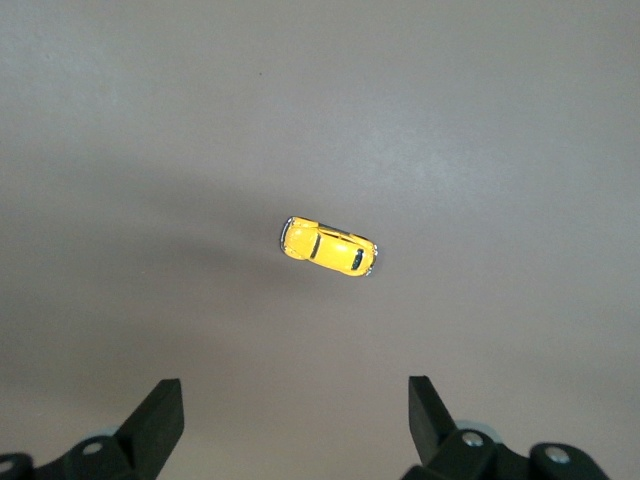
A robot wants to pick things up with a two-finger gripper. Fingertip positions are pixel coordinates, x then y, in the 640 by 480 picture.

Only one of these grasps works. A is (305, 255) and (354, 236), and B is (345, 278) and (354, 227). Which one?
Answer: B

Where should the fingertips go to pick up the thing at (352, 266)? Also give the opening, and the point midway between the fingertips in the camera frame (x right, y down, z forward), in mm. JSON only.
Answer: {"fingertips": [[322, 270], [337, 220]], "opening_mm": 62, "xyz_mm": [9, 5, 454]}

